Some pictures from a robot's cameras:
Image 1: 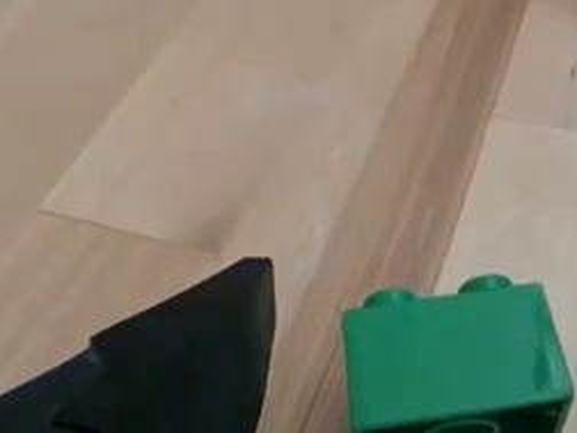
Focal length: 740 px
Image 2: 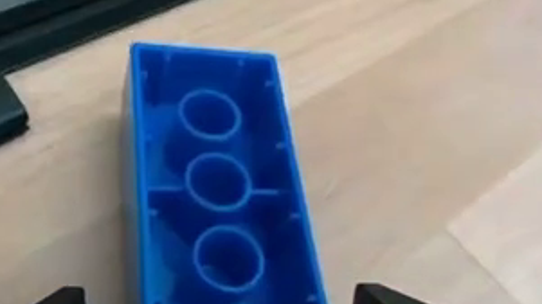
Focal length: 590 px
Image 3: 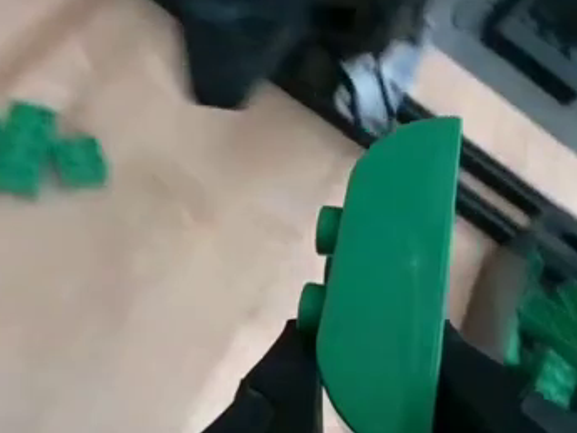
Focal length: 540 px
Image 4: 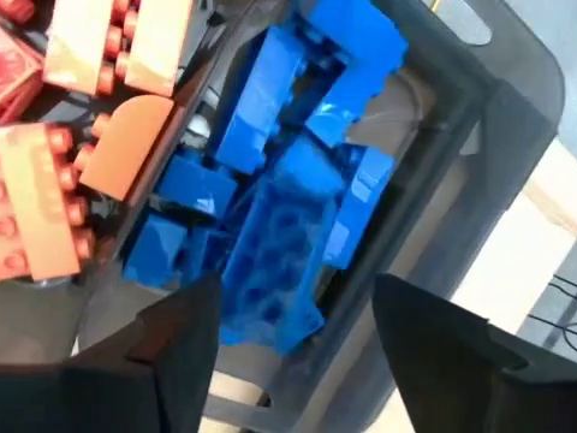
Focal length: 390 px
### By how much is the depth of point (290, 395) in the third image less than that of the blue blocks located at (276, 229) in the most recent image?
11.4 cm.

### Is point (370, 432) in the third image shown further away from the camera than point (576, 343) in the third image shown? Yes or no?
No.

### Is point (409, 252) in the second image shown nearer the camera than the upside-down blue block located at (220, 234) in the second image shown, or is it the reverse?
The upside-down blue block located at (220, 234) in the second image shown.

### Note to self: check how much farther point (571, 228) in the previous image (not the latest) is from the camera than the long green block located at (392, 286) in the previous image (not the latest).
40.5 cm.

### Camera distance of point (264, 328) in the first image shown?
9.7 cm.

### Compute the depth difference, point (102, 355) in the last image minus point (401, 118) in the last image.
-17.4 cm.

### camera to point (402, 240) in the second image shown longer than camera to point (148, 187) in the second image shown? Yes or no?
Yes.

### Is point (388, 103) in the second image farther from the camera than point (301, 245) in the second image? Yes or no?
Yes.

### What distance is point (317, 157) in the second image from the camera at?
13.9 cm.

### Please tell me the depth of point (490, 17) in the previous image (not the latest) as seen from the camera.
207.4 cm.

